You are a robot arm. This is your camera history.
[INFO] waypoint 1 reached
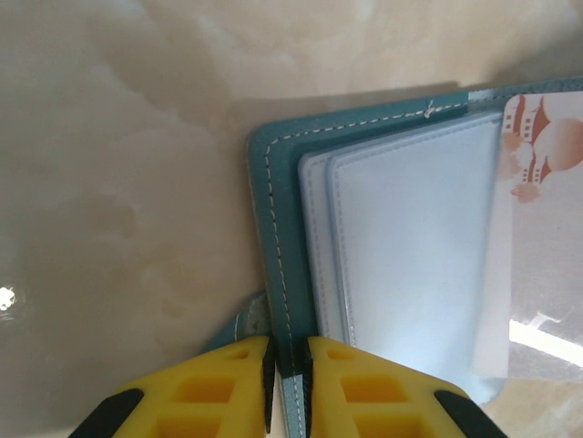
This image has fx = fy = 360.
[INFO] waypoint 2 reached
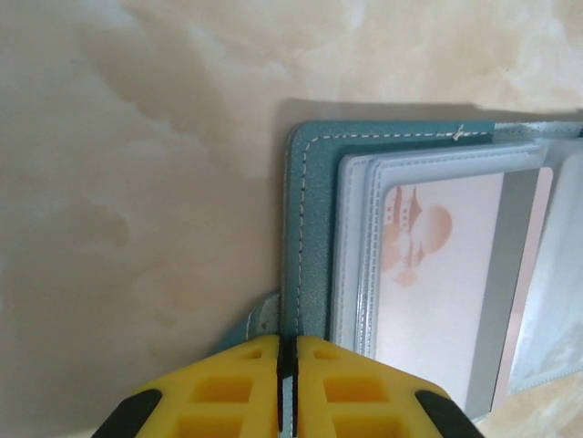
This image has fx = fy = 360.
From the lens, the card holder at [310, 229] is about 8.2 centimeters away.
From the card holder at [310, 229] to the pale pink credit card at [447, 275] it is 4.3 centimeters.
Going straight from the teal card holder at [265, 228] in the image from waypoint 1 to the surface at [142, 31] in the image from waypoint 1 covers 4.4 centimeters.
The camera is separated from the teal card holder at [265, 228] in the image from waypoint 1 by 7.9 centimeters.
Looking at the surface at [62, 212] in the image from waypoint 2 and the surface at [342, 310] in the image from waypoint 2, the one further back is the surface at [342, 310] in the image from waypoint 2.
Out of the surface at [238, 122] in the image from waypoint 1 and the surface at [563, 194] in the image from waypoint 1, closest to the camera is the surface at [238, 122] in the image from waypoint 1.
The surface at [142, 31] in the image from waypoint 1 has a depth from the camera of 6.2 centimeters.
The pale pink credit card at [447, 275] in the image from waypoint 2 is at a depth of 9.7 centimeters.
